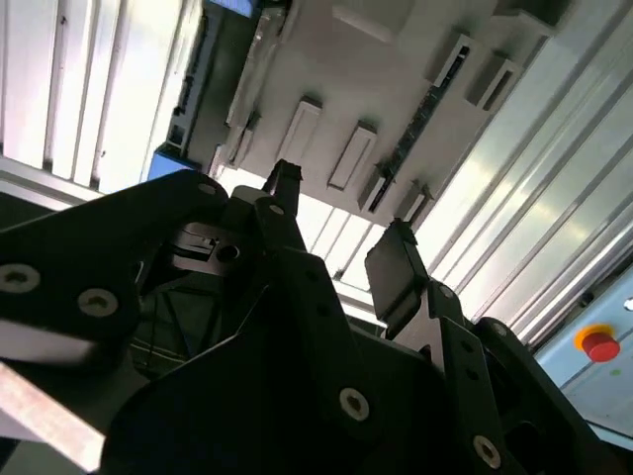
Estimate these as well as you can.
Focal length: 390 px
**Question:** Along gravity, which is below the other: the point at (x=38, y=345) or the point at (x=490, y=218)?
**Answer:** The point at (x=490, y=218) is lower.

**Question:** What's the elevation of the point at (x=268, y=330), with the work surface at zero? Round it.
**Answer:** Its height is 0.26 m.

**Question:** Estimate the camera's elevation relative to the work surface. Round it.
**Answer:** It's 0.32 m up.

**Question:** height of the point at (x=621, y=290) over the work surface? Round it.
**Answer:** It's 0.03 m up.

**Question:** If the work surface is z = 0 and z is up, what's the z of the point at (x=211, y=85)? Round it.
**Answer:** Its height is 0.16 m.

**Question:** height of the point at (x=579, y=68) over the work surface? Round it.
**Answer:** It's 0.00 m up.

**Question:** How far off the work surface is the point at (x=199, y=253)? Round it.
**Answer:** Its height is 0.23 m.

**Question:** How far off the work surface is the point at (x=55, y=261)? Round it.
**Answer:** It's 0.26 m up.

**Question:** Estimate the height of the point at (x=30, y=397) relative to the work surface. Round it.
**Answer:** Its height is 0.28 m.

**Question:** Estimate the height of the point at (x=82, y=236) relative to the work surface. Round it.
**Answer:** Its height is 0.26 m.

